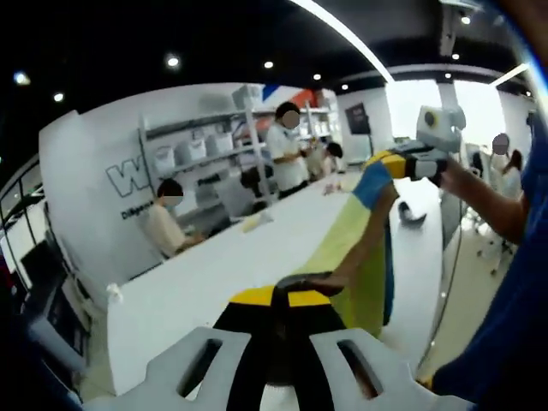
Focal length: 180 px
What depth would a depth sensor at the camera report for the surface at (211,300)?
About 19.3 inches.
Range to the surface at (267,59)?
About 103.9 inches.
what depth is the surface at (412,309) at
About 12.5 inches.
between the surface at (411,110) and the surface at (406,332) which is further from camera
The surface at (411,110).
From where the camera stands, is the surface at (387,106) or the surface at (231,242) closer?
The surface at (231,242).
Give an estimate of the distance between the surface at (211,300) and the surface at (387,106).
About 213.9 inches.
